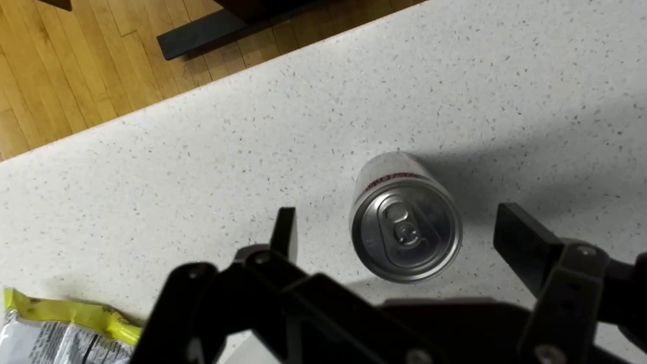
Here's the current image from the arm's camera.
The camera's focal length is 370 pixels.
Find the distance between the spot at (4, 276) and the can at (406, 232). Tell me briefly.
approx 36.6 centimetres
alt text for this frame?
Gripper over a drink can
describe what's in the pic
A black gripper is around an upright drink can on a speckled white countertop, with part of a yellow and silver packet at the lower left and a wood floor at the top left.
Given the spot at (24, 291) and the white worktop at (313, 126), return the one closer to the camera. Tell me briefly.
The white worktop at (313, 126), by the look of it.
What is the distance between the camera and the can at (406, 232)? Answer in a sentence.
It's 18.6 centimetres away.
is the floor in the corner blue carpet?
No, it's light brown wood
